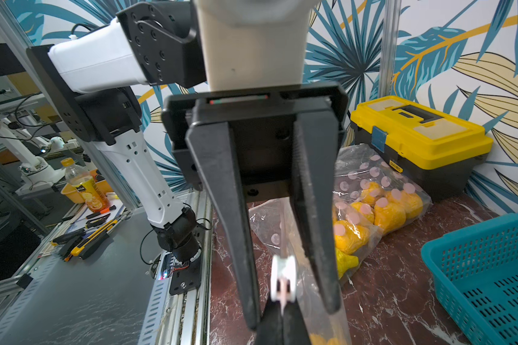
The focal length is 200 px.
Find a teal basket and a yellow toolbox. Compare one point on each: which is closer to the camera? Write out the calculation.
Teal basket: at (502, 265), depth ≈ 39.2 cm
Yellow toolbox: at (429, 144), depth ≈ 45.7 cm
Compare the depths: 39.2 < 45.7
Answer: teal basket
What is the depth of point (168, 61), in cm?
17.6
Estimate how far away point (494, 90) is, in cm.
46.2
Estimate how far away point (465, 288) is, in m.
0.384
